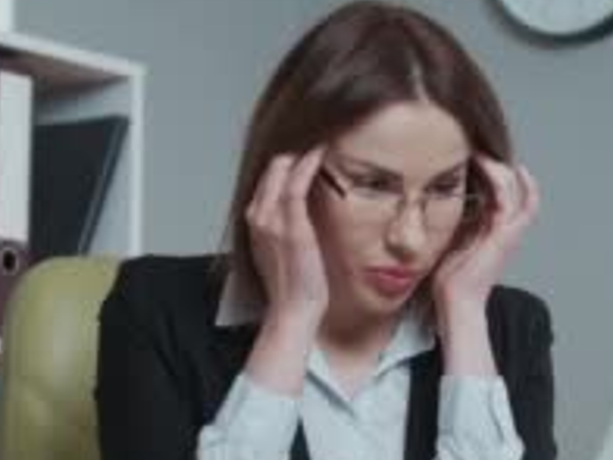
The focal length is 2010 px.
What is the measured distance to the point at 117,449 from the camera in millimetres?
1706

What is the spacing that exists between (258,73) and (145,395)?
211 cm

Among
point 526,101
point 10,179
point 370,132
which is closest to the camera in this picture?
point 370,132

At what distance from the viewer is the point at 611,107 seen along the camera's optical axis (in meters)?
3.44

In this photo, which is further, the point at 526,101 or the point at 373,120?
the point at 526,101

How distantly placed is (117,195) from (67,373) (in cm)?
113

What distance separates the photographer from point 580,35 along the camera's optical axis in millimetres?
3481

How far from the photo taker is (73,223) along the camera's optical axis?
115 inches

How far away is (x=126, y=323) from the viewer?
1784 mm

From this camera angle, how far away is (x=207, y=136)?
3632 millimetres

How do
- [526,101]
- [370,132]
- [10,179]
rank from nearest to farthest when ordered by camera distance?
[370,132]
[10,179]
[526,101]

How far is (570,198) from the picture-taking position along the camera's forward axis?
347 centimetres

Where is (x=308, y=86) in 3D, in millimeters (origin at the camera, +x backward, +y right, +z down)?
(-1769, 2, -126)

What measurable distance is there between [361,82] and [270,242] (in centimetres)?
16

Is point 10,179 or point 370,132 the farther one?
point 10,179

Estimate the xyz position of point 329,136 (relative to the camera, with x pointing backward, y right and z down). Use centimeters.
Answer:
(-174, 2, -8)

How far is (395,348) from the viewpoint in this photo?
1.87 m

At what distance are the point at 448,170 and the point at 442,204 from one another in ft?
0.10

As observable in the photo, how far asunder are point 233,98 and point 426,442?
1980 mm

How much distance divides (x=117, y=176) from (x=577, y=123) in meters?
0.91

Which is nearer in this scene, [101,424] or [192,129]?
[101,424]

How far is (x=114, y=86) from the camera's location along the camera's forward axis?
9.91 ft

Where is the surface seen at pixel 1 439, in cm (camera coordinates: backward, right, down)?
(-184, -28, 19)
